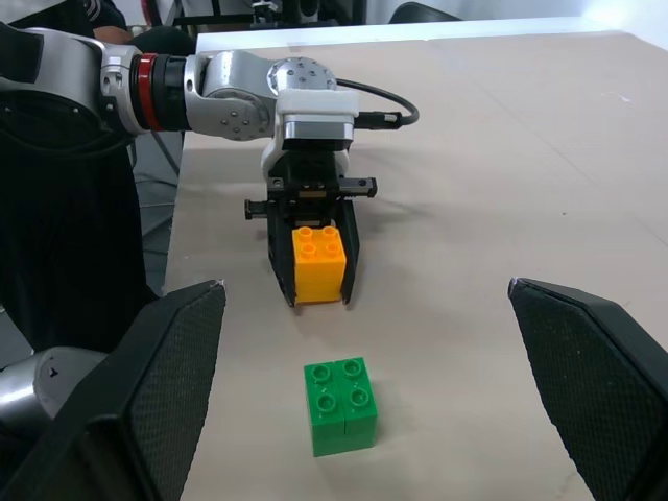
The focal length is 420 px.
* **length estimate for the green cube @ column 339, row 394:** 1.7 inches
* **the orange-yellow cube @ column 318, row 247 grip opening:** 1.2 inches
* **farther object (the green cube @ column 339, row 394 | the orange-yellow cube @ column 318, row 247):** The orange-yellow cube
